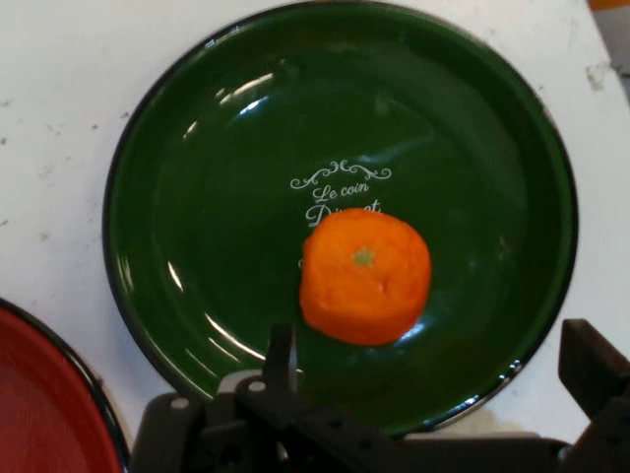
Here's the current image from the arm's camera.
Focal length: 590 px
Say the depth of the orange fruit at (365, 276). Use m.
0.253
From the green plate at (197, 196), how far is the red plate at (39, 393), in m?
0.120
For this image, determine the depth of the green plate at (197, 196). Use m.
0.315
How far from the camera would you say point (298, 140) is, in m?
0.324
